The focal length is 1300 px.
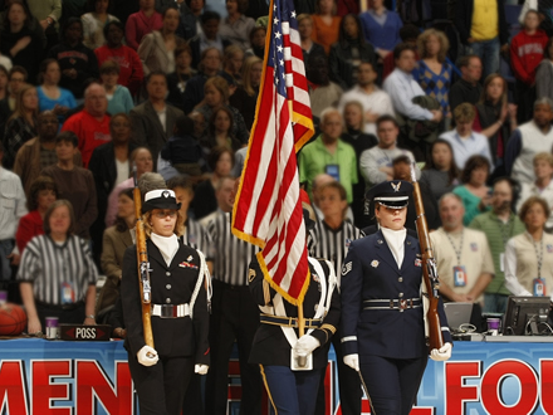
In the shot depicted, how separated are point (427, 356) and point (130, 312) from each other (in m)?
2.10

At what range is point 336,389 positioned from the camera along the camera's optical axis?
10204 mm

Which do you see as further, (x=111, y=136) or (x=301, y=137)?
(x=111, y=136)

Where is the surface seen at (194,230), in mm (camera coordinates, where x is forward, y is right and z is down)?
(11383, -719, 203)

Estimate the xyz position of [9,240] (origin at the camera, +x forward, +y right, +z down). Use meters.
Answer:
(13.27, -2.73, 0.34)

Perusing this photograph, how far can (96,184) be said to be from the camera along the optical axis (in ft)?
46.9

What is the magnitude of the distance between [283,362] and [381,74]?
358 inches

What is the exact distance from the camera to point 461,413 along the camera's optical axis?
33.6ft

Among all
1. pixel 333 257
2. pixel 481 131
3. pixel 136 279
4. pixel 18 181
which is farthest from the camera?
pixel 481 131

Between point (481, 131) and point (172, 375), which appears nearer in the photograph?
point (172, 375)

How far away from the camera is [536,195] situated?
14.3 m

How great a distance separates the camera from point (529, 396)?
10.3 m

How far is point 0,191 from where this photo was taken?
43.8ft

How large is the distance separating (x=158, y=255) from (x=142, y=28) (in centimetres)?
854

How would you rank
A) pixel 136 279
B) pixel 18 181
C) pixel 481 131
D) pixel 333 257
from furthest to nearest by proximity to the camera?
1. pixel 481 131
2. pixel 18 181
3. pixel 333 257
4. pixel 136 279

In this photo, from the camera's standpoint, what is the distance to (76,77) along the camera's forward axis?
1627 centimetres

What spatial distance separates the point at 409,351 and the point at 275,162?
64.3 inches

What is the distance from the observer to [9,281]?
12520 millimetres

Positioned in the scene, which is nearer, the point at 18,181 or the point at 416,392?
the point at 416,392

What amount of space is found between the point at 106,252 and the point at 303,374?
9.78 feet

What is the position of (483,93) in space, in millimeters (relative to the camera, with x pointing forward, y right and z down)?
(16719, 2637, -1451)

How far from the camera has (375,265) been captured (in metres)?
8.97

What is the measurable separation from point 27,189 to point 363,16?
235 inches
